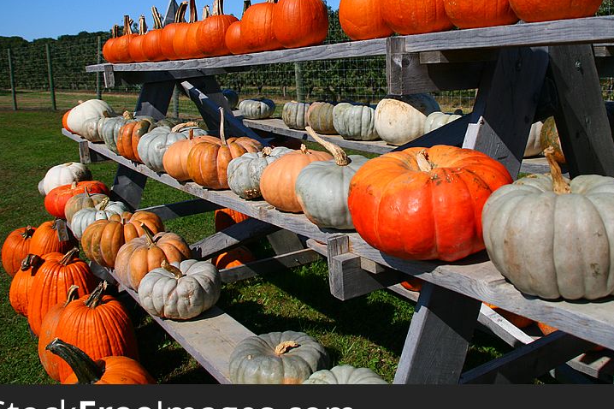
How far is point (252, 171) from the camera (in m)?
3.160
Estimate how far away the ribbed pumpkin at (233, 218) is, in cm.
565.6
